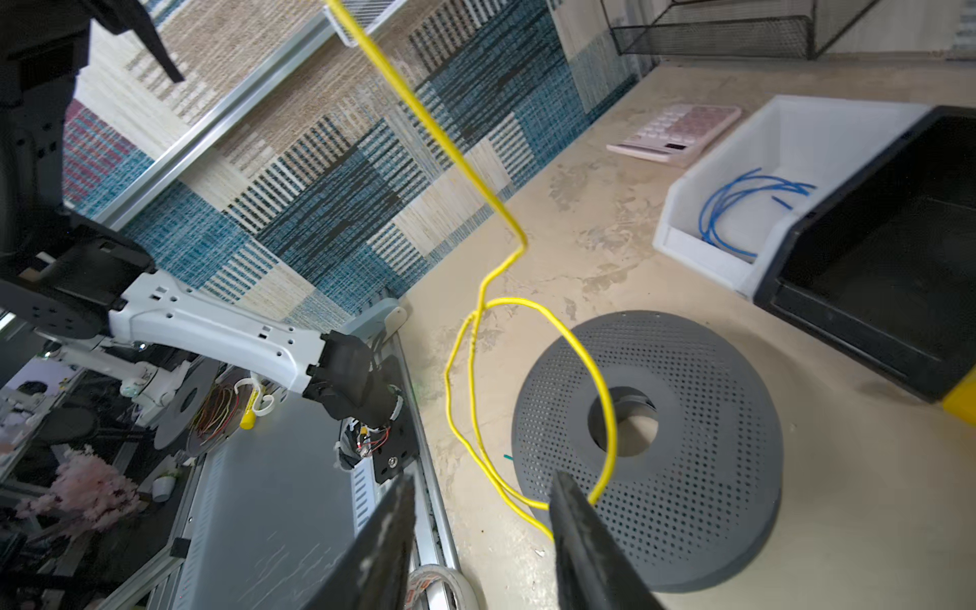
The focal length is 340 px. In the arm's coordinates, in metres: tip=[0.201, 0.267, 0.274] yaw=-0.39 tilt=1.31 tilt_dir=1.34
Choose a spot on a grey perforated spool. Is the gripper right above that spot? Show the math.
Grey perforated spool: at (689, 502)
Spot straight below the gripper: (662, 608)
Error right in the picture ≈ 0.044 m
Error up in the picture ≈ 0.042 m
Picture right, in the arm's axes = (cos(yaw), sin(yaw)) = (cos(-0.39), sin(-0.39)) = (0.925, -0.380)
Picture up, in the arm's axes = (-sin(yaw), cos(yaw)) = (0.380, 0.925)
Move = error right × picture right + error up × picture up = 0.044 × (0.925, -0.380) + 0.042 × (0.380, 0.925) = (0.057, 0.022) m
New position = tip + move = (0.201, 0.267) + (0.057, 0.022) = (0.258, 0.289) m
Distance to move = √(0.057² + 0.022²) = 0.061 m
Lined up (within 0.02 m)? 0.061 ≥ 0.02, so no
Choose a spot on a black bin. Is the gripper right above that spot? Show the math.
Black bin: at (869, 278)
Spot straight below the gripper: (662, 608)
Error right in the picture ≈ 0.241 m
Error up in the picture ≈ 0.189 m
Picture right, in the arm's axes = (cos(yaw), sin(yaw)) = (cos(-0.39), sin(-0.39)) = (0.925, -0.380)
Picture up, in the arm's axes = (-sin(yaw), cos(yaw)) = (0.380, 0.925)
Move = error right × picture right + error up × picture up = 0.241 × (0.925, -0.380) + 0.189 × (0.380, 0.925) = (0.295, 0.083) m
New position = tip + move = (0.201, 0.267) + (0.295, 0.083) = (0.496, 0.350) m
Distance to move = √(0.295² + 0.083²) = 0.306 m
Lined up (within 0.02 m)? 0.306 ≥ 0.02, so no
